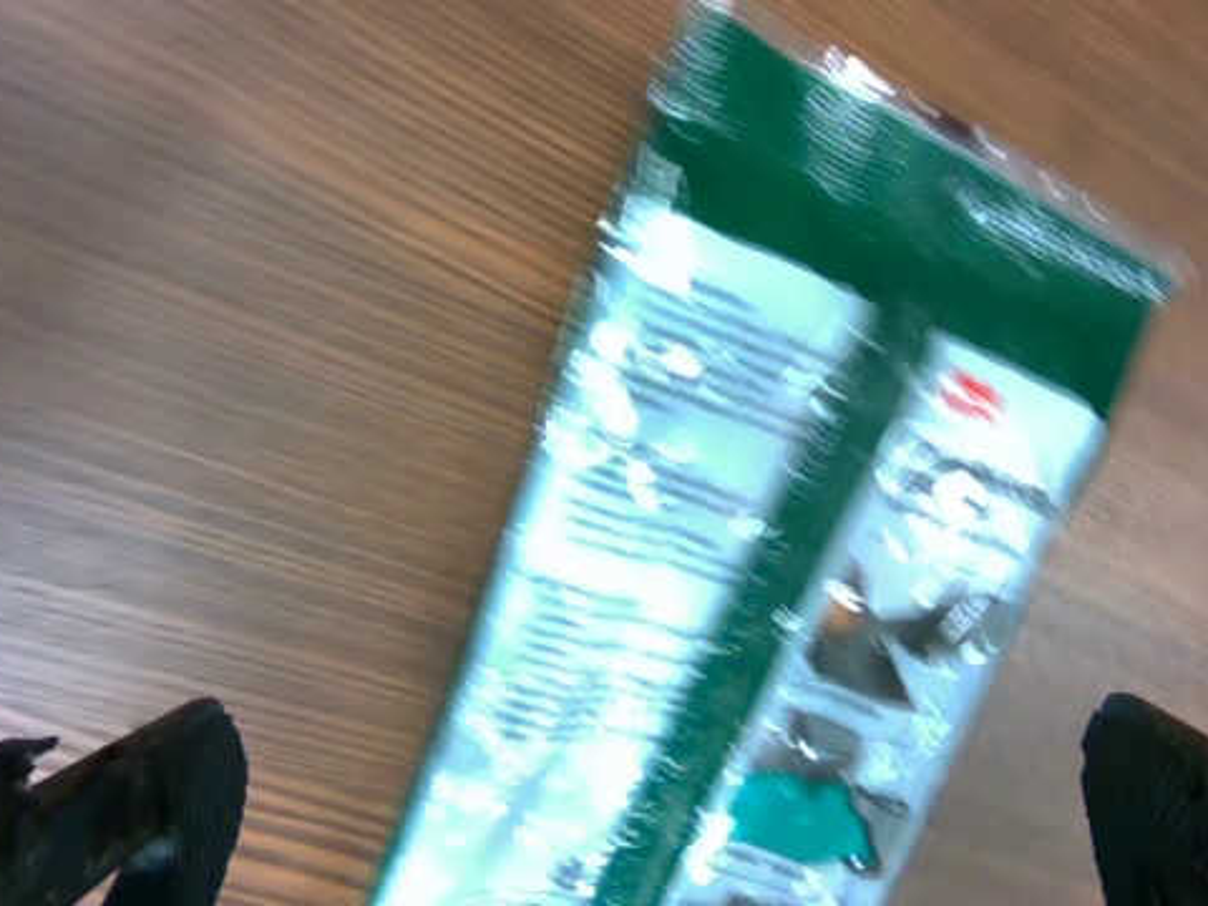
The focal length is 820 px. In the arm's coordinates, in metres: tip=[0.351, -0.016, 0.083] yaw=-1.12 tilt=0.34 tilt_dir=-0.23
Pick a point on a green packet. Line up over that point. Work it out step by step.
Green packet: pixel (864, 305)
Spot straight below the gripper: (584, 538)
Error right in the image ≈ 0.062 m
Error up in the image ≈ 0.049 m
Image right, in the arm's axes = (cos(yaw), sin(yaw)) = (cos(-1.12), sin(-1.12)) = (0.436, -0.900)
Image up, in the arm's axes = (-sin(yaw), cos(yaw)) = (0.900, 0.436)
Move = error right × image right + error up × image up = 0.062 × (0.436, -0.900) + 0.049 × (0.900, 0.436) = (0.071, -0.034) m
Target = tip + move = (0.351, -0.016) + (0.071, -0.034) = (0.422, -0.050) m
Length of the move = √(0.071² + (-0.034)²) = 0.079 m
Lined up already (within 0.02 m)? 0.079 ≥ 0.02, so no
